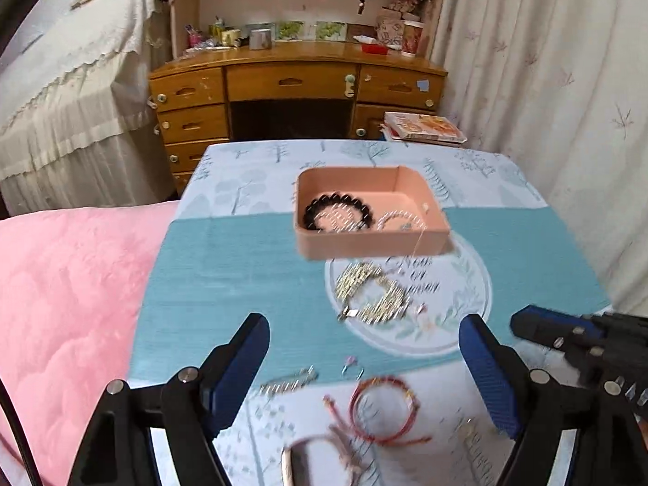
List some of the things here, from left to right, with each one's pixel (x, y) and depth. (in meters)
1. wooden desk: [193, 96], 0.840 m
2. silver hair clip: [284, 385], 0.227 m
3. black bead bracelet: [317, 206], 0.377 m
4. red string bracelet: [352, 427], 0.208 m
5. book: [408, 126], 0.849 m
6. pearl bracelet: [414, 219], 0.391 m

